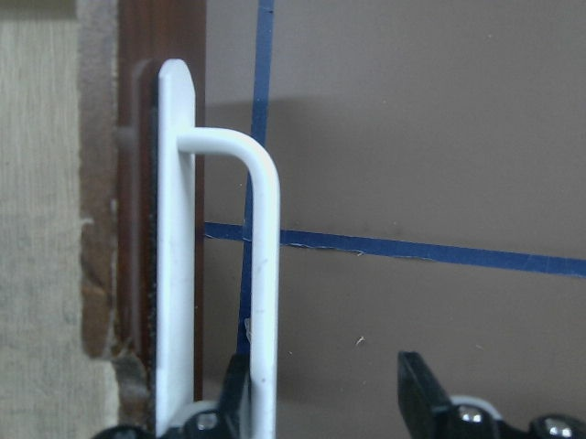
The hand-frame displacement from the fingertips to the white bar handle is 0.047 metres left, 0.086 metres up and 0.020 metres back.
